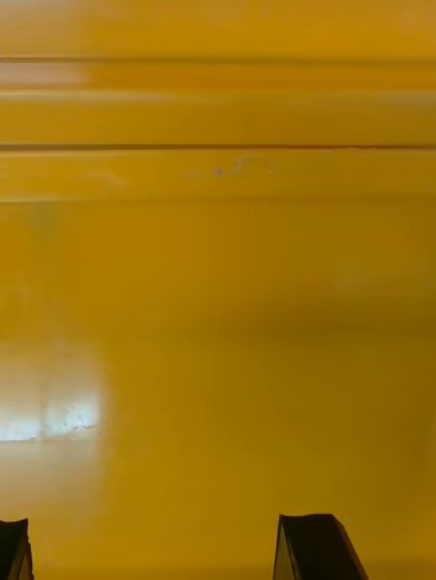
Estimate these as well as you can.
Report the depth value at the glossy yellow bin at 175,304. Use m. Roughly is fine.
Approximately 0.24 m
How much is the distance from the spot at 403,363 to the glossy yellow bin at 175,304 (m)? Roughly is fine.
Approximately 0.11 m
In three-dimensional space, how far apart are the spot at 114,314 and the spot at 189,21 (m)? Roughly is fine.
Approximately 0.12 m
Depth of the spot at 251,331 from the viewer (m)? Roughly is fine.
Approximately 0.25 m
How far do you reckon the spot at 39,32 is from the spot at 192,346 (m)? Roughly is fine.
Approximately 0.14 m
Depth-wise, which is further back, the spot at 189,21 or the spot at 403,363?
The spot at 403,363
